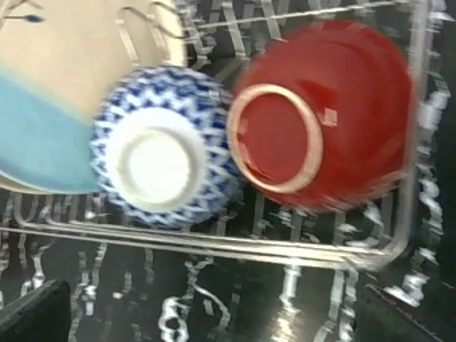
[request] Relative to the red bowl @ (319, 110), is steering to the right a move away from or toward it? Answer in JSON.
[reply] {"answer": "toward"}
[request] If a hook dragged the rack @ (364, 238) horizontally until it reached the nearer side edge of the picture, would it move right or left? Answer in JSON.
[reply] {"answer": "right"}
